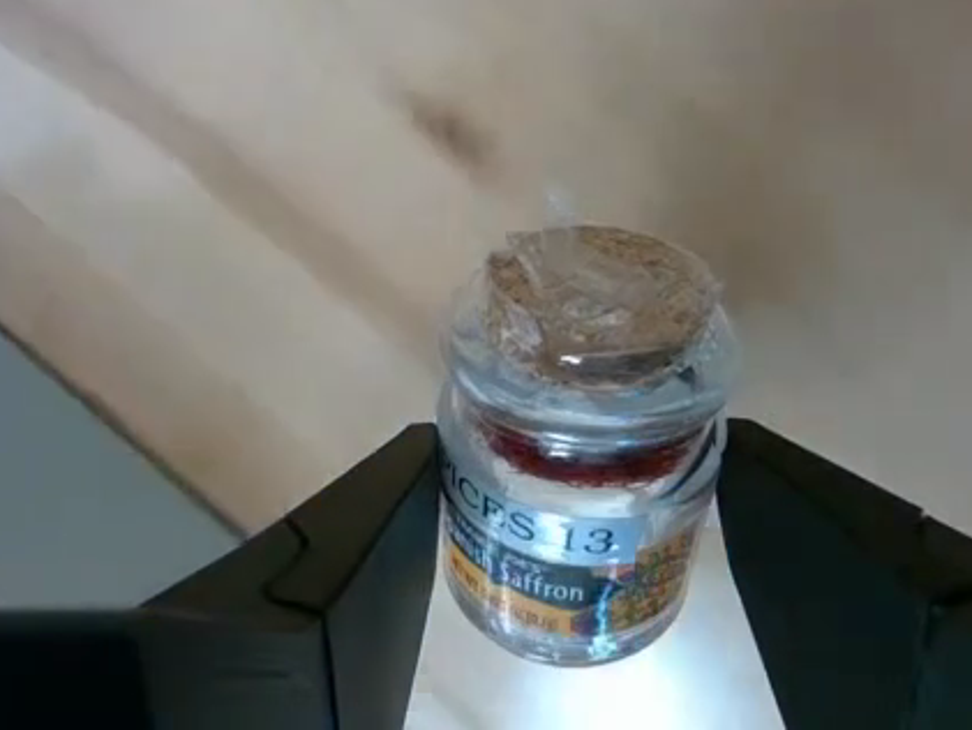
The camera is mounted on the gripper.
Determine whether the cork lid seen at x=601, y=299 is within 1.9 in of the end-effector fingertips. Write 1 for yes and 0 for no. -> 1
